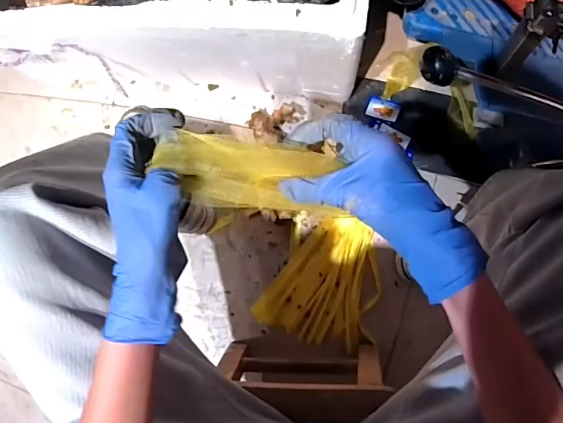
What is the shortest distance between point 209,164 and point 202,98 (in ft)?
1.601

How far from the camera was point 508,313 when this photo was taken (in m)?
0.276

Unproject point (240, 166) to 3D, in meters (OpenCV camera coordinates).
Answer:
(-0.030, -0.034, 0.338)

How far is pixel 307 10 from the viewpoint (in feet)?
1.527

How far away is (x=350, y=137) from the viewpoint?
31.5 cm

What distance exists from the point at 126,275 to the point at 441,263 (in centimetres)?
20.1

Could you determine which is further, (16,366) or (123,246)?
(16,366)

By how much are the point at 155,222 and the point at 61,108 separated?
66.0 centimetres

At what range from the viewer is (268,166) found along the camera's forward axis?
13.42 inches

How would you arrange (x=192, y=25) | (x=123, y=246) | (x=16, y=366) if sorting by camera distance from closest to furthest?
(x=123, y=246), (x=16, y=366), (x=192, y=25)

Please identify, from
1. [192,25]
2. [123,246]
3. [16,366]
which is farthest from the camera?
[192,25]

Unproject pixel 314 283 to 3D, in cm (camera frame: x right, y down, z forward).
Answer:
(5.3, 11.7, 74.3)

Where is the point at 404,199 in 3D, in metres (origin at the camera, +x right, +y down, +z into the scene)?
(0.077, -0.008, 0.281)

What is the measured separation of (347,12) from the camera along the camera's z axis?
1.530ft

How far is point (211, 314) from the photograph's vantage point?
762 mm

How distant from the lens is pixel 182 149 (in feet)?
1.072

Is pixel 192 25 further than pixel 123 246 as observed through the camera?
Yes

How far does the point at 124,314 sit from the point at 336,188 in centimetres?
16.1

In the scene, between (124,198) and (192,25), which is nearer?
(124,198)

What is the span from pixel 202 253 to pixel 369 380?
0.354 m

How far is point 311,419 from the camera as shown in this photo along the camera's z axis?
48.9 centimetres

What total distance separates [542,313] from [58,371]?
37.2 centimetres

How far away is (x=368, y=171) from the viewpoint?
0.294m
